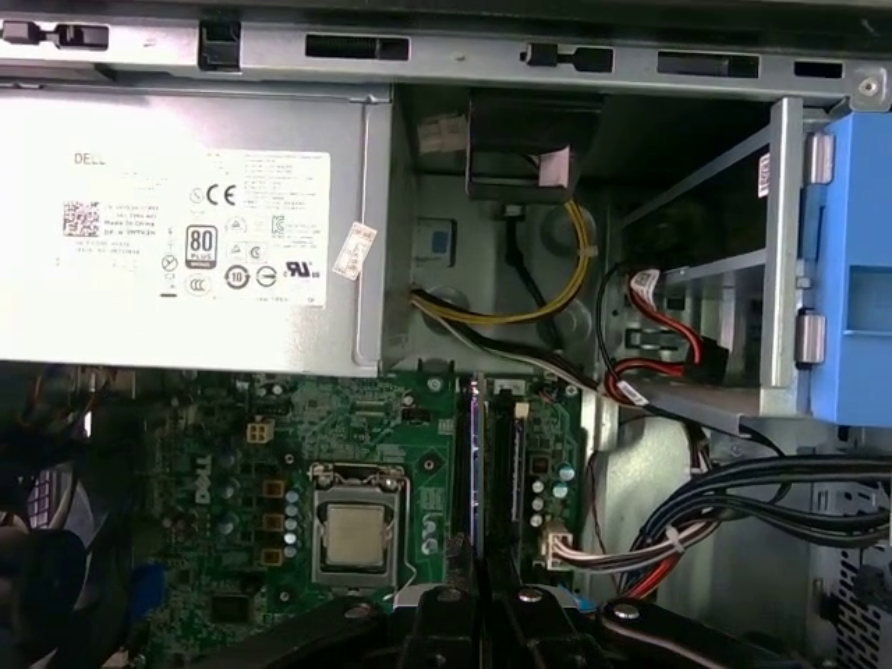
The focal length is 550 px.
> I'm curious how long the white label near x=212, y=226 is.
Approximately 75 millimetres.
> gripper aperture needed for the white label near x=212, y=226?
Approximately 40 millimetres.
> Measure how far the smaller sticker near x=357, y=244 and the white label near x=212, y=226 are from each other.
Approximately 41 millimetres.
